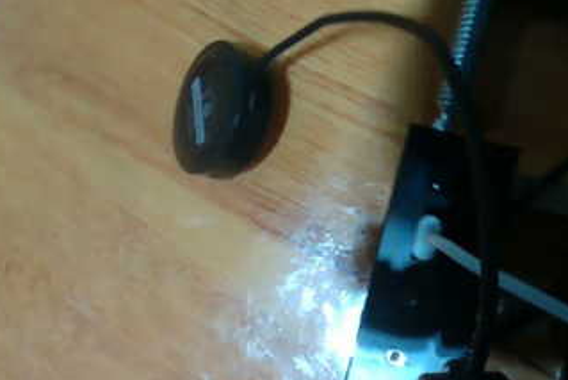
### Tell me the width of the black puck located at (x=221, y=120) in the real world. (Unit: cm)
Approximately 4.3 cm.

